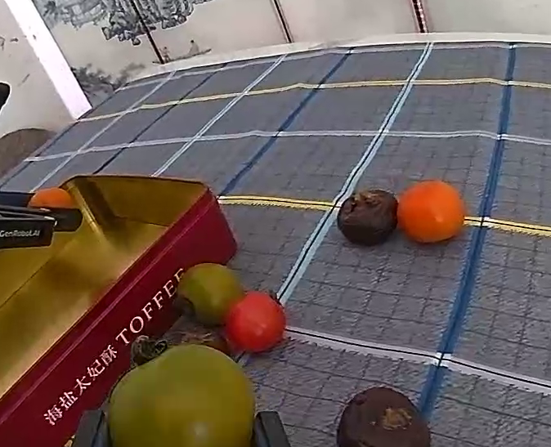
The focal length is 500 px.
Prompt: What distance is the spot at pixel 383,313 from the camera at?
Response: 261 mm

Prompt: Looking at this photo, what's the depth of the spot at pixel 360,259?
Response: 301 mm

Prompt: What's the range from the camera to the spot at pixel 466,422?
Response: 196 mm

